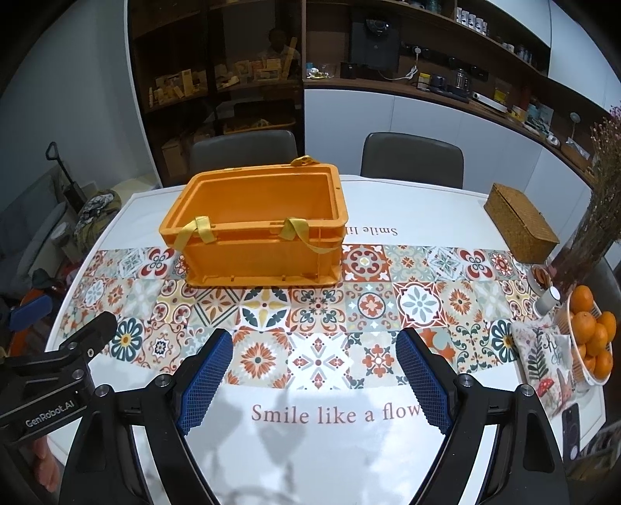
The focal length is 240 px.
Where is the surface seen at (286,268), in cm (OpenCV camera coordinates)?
(-4.7, 0.2, 40.1)

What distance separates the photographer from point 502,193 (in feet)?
1.699

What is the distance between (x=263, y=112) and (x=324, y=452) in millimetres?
1517

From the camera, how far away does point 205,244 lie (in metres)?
0.333

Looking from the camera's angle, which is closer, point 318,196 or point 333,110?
point 318,196

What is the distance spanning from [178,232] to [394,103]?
1.009m

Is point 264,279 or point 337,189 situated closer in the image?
point 337,189

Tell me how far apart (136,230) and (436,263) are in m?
0.783

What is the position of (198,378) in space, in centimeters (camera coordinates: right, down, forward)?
(-4.7, 4.5, 8.3)

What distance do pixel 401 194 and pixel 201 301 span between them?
22.80 inches

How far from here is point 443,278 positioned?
44.0 cm

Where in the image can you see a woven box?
(520, 229)

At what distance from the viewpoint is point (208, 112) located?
1.330 metres

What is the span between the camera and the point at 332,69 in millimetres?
893

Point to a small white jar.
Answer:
[547, 301]

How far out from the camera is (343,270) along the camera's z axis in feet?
1.484

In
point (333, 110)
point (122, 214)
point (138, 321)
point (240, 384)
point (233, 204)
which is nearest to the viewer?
point (240, 384)

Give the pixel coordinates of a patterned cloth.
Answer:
(543, 357)

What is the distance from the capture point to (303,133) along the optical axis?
0.946 meters

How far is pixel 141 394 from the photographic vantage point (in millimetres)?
64
